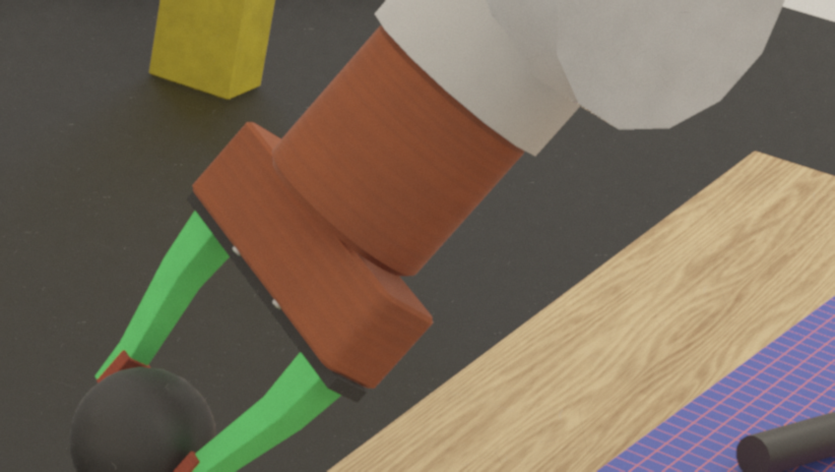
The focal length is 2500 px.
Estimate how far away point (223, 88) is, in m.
4.670
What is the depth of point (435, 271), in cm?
406.5
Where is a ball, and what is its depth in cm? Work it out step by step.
Pixel: (139, 423)
Edges: (73, 419), (213, 419)
Apparent size = 213 - 73 = 140 px
Real size ≈ 5.3 cm
Depth = focal length × real size / apparent size = 2500 × 5.3 / 140 = 94.6 cm
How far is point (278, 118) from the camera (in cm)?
463.4
